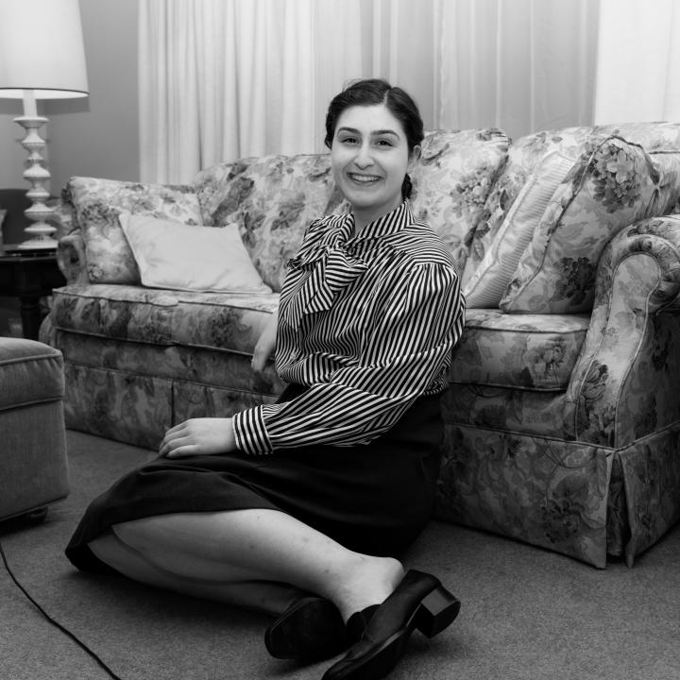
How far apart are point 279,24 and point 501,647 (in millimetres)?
2763

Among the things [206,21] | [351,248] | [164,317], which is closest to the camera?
[351,248]

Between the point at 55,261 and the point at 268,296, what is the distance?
992mm

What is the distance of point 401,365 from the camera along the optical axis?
151 centimetres

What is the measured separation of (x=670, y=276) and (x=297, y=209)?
149 centimetres

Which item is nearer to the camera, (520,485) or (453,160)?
(520,485)

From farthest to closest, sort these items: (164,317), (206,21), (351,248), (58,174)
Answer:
(58,174) → (206,21) → (164,317) → (351,248)

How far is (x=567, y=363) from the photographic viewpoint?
174 cm

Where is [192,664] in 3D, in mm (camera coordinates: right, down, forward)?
(-223, 489, 1355)

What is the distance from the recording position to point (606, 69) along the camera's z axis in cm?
256

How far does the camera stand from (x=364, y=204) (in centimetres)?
165

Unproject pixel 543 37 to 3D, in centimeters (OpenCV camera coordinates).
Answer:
(63, -94, 278)

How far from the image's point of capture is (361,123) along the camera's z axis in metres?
1.66

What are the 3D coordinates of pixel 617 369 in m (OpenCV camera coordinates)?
(0.51, 0.06, 1.67)

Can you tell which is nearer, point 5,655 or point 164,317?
point 5,655

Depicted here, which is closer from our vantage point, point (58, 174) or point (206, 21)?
point (206, 21)

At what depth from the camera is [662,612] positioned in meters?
1.51

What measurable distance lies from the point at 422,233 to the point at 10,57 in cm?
240

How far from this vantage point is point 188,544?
1.44 meters

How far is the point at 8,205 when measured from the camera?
4.23 m

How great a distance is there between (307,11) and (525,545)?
2331 mm

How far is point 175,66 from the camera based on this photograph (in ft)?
12.7

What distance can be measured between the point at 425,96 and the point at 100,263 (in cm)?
124
